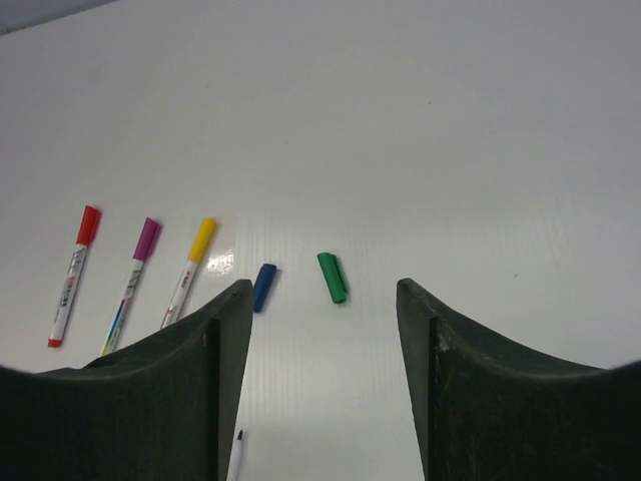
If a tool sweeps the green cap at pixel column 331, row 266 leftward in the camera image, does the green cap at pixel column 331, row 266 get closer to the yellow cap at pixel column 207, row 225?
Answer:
yes
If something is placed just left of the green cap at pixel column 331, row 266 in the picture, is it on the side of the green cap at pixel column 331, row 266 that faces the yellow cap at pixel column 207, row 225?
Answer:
yes
